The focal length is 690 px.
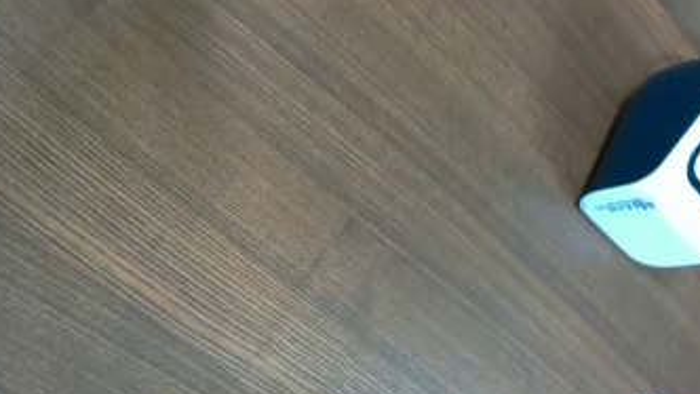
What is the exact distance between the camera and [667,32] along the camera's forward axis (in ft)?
1.696

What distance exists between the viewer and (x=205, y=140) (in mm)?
322

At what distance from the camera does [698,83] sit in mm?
427

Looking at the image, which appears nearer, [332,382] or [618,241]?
[332,382]

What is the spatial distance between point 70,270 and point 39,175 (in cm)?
4.3

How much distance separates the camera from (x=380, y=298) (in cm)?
37.3

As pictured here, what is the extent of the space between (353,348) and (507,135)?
0.535 ft

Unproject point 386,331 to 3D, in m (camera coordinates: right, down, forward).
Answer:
(0.019, 0.073, 0.375)

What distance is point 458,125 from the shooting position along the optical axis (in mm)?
407

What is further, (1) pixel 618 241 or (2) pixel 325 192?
(1) pixel 618 241

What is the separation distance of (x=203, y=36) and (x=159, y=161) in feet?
0.211

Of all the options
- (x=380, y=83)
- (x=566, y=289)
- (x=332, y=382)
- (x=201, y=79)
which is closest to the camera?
(x=201, y=79)

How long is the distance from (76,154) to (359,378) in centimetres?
18.4

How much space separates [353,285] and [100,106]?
158 mm

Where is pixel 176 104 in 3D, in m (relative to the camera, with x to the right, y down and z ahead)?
(-0.082, -0.043, 0.314)

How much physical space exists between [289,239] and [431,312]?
9.9 cm

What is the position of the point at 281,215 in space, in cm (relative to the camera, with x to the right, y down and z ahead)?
(-3.5, 1.0, 34.2)

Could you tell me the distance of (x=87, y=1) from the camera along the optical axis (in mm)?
293

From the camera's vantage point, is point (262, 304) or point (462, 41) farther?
point (462, 41)

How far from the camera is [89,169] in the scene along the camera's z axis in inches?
11.46

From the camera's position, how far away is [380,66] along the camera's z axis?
0.378 meters

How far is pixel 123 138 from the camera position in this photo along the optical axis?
300 millimetres

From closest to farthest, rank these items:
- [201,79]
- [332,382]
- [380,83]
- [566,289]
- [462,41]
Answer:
[201,79] → [332,382] → [380,83] → [462,41] → [566,289]
